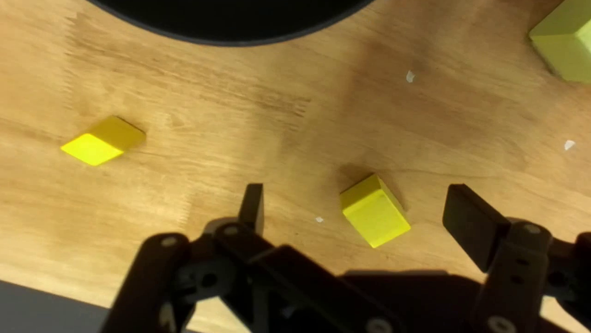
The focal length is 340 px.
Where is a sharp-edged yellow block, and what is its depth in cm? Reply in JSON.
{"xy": [376, 214], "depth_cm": 20.4}
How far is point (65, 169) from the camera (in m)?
0.22
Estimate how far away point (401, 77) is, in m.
0.19
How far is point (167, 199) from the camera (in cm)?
22.9
